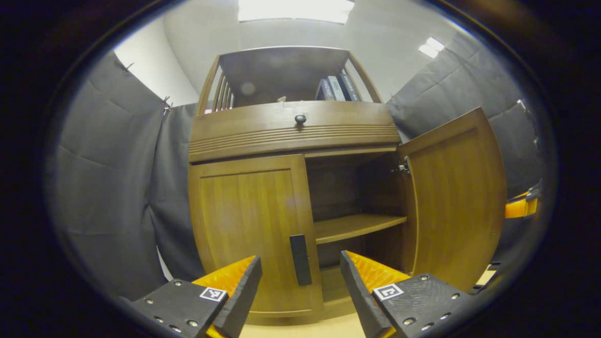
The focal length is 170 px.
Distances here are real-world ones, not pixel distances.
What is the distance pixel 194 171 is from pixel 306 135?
0.288 meters

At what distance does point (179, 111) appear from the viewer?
3.471 ft

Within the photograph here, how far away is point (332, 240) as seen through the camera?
36.0 cm

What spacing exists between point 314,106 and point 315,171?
35.1 centimetres

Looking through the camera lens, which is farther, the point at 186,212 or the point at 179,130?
the point at 179,130

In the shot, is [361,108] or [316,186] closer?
[361,108]

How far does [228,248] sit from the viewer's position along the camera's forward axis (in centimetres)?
29.8

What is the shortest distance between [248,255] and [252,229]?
2.85 inches

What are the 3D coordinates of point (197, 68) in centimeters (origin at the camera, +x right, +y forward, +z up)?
(-172.0, 184.0, 196.2)

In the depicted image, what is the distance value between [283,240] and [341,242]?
46.7cm

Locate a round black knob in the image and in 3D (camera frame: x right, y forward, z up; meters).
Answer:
[300,119], at (0.000, 0.379, 0.136)

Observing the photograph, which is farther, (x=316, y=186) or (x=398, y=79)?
(x=398, y=79)

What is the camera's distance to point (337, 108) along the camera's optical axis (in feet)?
1.395

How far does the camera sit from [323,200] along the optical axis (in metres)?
0.692

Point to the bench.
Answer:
(304, 337)

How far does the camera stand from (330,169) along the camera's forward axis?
722mm

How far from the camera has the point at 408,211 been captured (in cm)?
38.2

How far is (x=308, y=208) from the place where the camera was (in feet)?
1.132

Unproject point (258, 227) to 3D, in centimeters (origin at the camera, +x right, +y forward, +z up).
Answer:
(-8.9, 32.1, -14.2)
